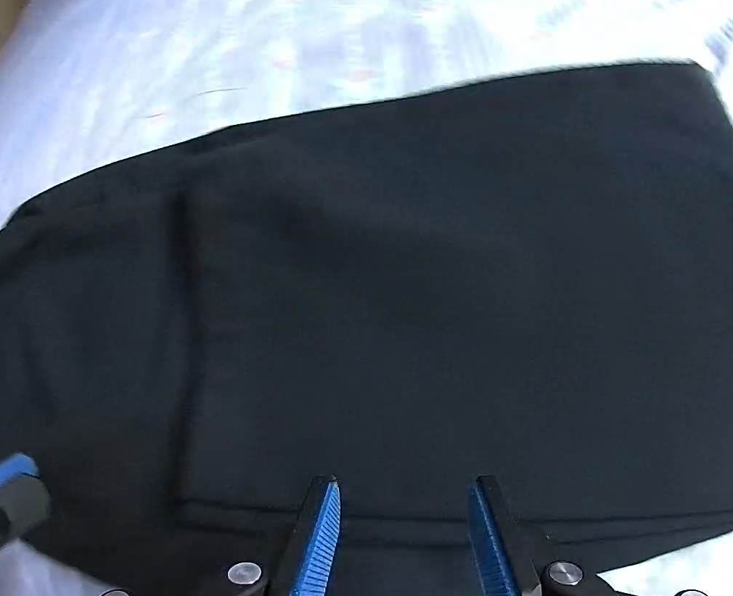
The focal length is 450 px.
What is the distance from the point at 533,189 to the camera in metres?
0.176

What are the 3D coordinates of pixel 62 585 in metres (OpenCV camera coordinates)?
(-0.244, 0.205, 0.228)

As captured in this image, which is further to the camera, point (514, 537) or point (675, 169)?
point (675, 169)

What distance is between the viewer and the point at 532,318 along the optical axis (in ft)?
0.534

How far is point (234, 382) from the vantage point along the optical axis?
0.198 meters

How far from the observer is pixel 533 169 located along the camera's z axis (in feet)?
0.586

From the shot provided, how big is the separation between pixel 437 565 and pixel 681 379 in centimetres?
12.1

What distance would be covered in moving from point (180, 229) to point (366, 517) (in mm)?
179

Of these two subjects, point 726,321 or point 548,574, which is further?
point 726,321

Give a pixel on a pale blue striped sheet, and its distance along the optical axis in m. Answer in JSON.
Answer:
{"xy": [322, 16], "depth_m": 0.259}

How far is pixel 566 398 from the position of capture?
0.494 ft

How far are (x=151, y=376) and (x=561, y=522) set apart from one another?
20.8 centimetres

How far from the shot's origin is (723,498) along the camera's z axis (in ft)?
0.397

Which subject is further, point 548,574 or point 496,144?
point 496,144

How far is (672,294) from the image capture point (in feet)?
0.483

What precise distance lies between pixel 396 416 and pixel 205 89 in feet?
0.839

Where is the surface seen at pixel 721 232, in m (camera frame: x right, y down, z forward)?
(0.150, -0.035, 0.145)

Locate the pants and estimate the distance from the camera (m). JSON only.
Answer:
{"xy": [432, 335], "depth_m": 0.173}

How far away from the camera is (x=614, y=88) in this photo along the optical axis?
17.6 centimetres
